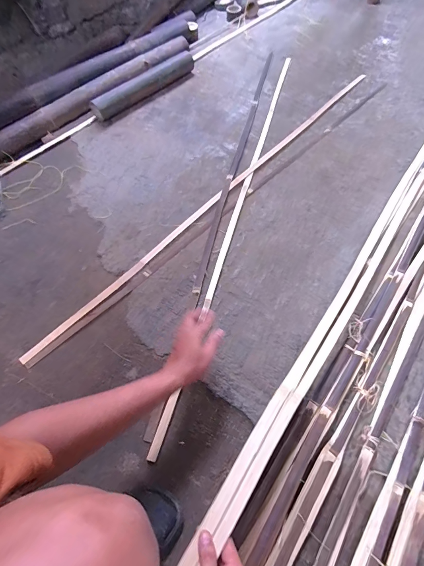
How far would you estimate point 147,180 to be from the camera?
0.984 meters

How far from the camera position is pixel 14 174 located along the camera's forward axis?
1.000 metres

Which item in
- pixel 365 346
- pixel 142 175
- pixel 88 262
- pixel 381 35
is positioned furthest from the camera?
pixel 381 35

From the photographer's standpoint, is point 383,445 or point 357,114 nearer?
point 383,445

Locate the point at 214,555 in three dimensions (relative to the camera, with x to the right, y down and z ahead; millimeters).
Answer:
(3, 361, 411)

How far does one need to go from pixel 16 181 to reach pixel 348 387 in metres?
1.092

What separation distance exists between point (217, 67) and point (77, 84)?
568 mm

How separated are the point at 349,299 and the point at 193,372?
399 mm

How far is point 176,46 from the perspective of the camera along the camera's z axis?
124.4 centimetres

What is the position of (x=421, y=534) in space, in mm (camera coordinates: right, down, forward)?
(341, 411, 507)

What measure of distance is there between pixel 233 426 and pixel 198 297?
296 millimetres

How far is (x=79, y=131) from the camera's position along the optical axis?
3.626ft

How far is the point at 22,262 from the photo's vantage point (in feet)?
2.749

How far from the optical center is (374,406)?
2.009ft

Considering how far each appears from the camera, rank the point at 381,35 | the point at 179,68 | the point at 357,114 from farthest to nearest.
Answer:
the point at 381,35
the point at 179,68
the point at 357,114

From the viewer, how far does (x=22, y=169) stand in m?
1.016

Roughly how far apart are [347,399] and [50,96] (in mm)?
1276

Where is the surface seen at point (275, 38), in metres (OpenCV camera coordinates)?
(0.276, -1.065, 1.352)

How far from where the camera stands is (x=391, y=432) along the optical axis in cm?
59.2

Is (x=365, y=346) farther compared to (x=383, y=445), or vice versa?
(x=365, y=346)

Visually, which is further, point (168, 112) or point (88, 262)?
point (168, 112)

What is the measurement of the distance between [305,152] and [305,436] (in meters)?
0.845

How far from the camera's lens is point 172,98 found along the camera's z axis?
1.192 metres
